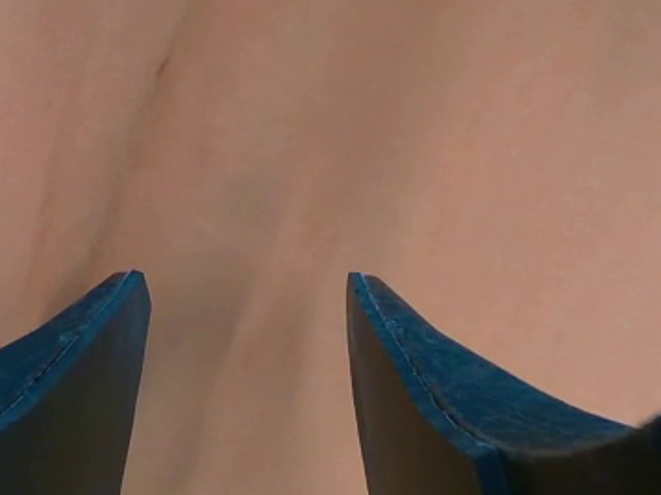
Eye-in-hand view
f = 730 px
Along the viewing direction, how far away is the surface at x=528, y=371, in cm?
21.9

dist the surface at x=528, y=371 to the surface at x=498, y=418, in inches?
5.9

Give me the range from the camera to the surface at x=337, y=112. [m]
0.183

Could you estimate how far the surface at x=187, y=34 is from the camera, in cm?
16.6

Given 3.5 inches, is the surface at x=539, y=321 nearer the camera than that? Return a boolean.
False

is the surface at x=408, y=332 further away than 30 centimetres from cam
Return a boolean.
False

